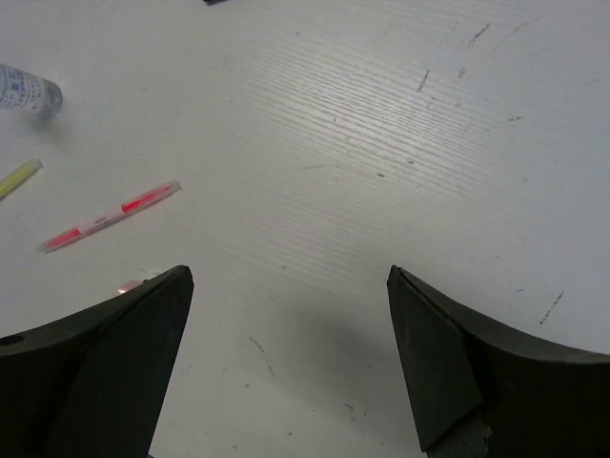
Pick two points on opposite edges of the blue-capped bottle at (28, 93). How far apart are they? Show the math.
Real span ~ 3.2 cm
Opposite edges: (25, 112), (33, 74)
Span in the image = sqrt((33 - 25)**2 + (112 - 74)**2) = 39 px
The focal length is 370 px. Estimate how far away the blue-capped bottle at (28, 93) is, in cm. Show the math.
Distance from the camera = focal length * real span / span in the image = 370 * 3.2 / 39 = 30.4 cm
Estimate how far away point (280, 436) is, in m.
0.297
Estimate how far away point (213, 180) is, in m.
0.292
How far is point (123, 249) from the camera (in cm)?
31.7
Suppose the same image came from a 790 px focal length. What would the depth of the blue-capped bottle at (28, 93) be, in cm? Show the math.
Distance from the camera = focal length * real span / span in the image = 790 * 3.2 / 39 = 64.8 cm
